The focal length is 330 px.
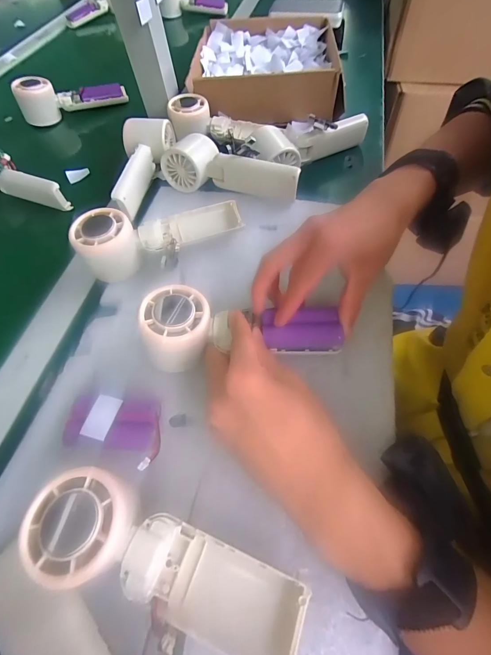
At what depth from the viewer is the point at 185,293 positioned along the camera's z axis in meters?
0.272

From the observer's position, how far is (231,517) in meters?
0.251

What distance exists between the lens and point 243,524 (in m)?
0.249

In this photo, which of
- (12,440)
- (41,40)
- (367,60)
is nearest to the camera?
(12,440)

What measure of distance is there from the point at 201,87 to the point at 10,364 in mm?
397

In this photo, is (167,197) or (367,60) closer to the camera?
(167,197)

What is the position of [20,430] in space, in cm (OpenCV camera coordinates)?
(-18.2, 8.1, 28.9)

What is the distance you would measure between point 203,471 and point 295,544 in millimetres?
78

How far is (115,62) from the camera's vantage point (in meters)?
0.798

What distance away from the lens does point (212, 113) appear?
43.1cm

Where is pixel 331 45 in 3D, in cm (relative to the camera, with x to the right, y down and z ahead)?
(14.2, -46.3, 48.3)

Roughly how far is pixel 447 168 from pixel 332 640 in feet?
1.165

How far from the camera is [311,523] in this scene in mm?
205

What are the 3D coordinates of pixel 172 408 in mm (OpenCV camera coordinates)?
(-59, 64, 287)

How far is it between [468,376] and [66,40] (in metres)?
1.019

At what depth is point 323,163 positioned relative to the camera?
415 millimetres

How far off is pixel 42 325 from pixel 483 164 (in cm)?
45.2

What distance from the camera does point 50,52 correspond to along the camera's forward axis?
0.696 m

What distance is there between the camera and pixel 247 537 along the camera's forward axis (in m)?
0.245

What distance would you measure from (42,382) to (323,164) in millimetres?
401

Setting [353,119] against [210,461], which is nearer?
[210,461]

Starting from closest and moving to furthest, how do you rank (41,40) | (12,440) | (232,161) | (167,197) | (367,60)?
(12,440), (232,161), (167,197), (367,60), (41,40)
